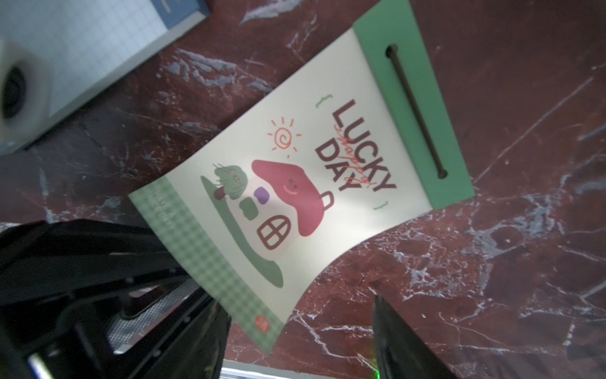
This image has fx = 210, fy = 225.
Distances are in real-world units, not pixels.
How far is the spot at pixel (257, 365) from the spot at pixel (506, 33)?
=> 30.4 centimeters
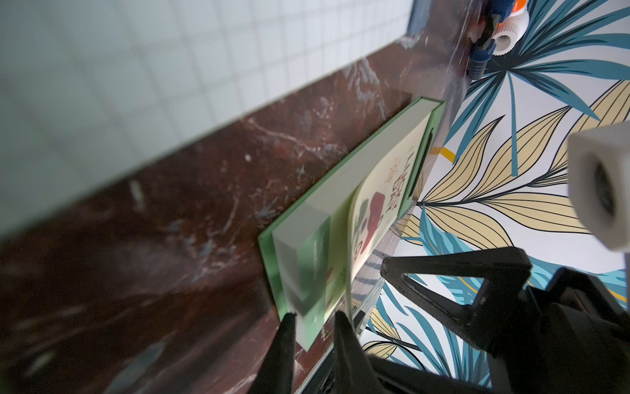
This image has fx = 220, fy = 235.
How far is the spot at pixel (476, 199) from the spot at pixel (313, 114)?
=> 54.3 centimeters
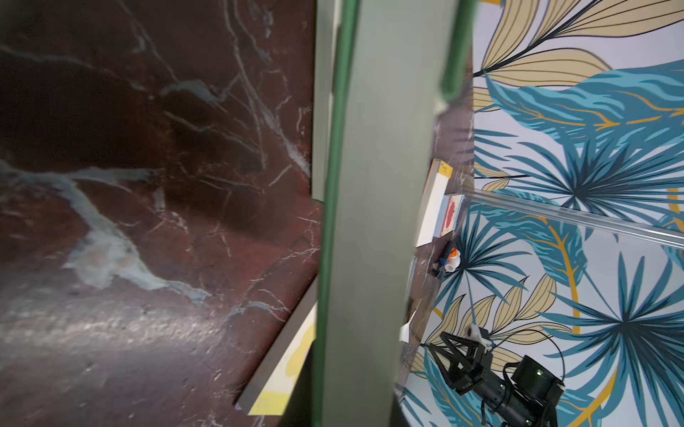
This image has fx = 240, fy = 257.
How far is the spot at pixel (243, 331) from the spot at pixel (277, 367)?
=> 4.4 centimeters
